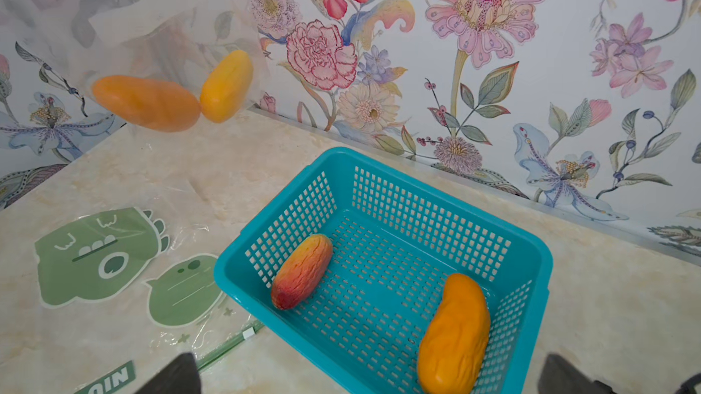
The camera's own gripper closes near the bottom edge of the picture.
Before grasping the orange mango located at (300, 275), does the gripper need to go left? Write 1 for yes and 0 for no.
1
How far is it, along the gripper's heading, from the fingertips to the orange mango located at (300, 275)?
29.6 cm.
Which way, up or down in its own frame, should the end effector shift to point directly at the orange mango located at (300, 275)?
Down.
